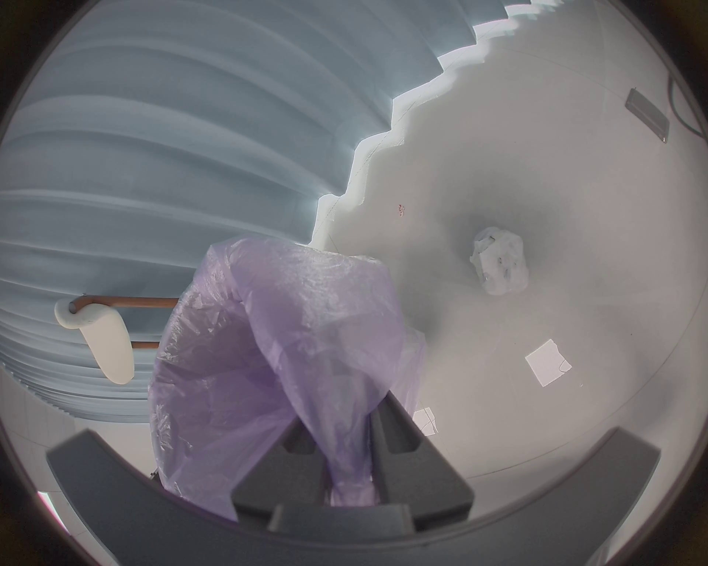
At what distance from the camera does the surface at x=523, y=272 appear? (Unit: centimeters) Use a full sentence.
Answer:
The surface at x=523, y=272 lies at roughly 22.5 cm from the camera.
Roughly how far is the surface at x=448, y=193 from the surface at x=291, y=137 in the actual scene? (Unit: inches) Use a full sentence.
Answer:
The vector from the surface at x=448, y=193 to the surface at x=291, y=137 has a length of 15.1 in.
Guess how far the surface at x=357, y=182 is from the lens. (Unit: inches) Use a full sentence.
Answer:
The surface at x=357, y=182 has a depth from the camera of 21.8 in.
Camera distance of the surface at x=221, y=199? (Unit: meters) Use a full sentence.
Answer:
From the lens, the surface at x=221, y=199 is about 0.402 m away.
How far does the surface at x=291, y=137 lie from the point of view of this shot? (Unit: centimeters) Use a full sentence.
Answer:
The surface at x=291, y=137 is at a depth of 37.6 cm.
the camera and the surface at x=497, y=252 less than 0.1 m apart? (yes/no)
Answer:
no
